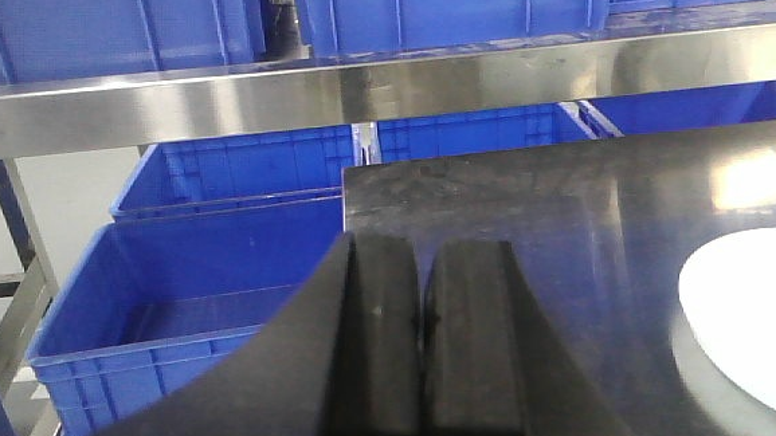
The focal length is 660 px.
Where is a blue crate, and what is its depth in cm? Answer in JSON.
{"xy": [167, 294], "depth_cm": 122.9}
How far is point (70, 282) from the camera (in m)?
0.982
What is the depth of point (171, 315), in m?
1.204
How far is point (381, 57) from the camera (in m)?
0.654
